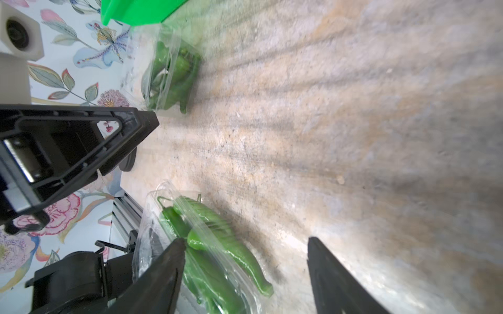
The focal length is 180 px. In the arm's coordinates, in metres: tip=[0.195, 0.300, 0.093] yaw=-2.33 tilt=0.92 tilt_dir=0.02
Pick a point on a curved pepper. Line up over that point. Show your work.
Curved pepper: at (234, 249)
Going straight down, the gripper lands at: (308, 222)
Gap right in the image: about -0.057 m
Gap up in the image: about -0.027 m
Image right, in the arm's axes = (cos(yaw), sin(yaw)) = (cos(-2.33), sin(-2.33)) = (-0.688, -0.725)
Image up, in the arm's axes = (-sin(yaw), cos(yaw)) = (0.725, -0.688)
Move = gap right * image right + gap up * image up = -0.057 * (-0.688, -0.725) + (-0.027) * (0.725, -0.688) = (0.020, 0.060) m
Target = tip + move = (0.195, 0.300) + (0.020, 0.060) = (0.215, 0.360) m
Distance to move = sqrt(0.020^2 + 0.060^2) = 0.063 m
Already lined up (within 0.02 m)? 0.063 >= 0.02, so no
